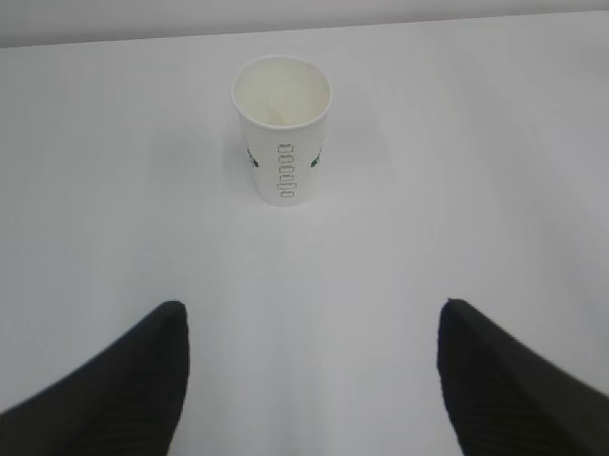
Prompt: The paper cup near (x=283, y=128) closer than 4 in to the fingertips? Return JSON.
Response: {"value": false}

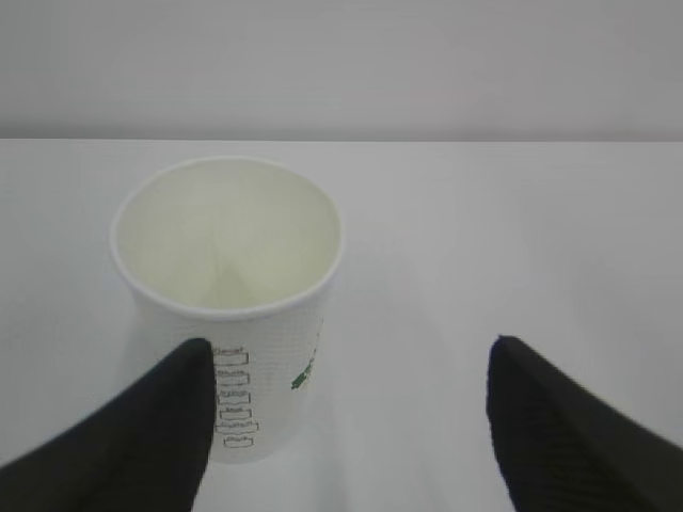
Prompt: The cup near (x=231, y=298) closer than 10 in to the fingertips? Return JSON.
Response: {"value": true}

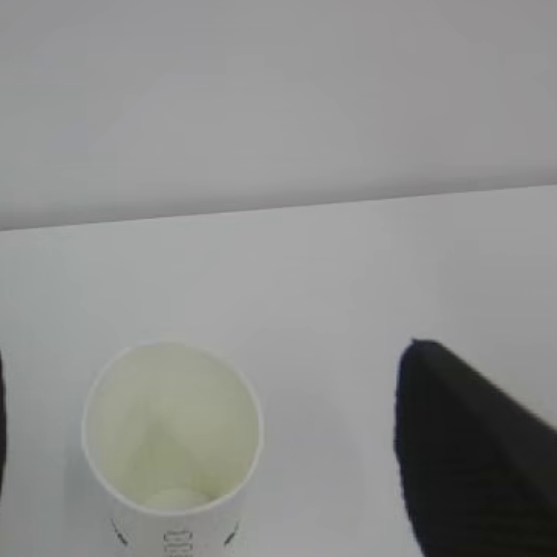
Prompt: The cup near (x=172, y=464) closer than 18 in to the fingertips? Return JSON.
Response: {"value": true}

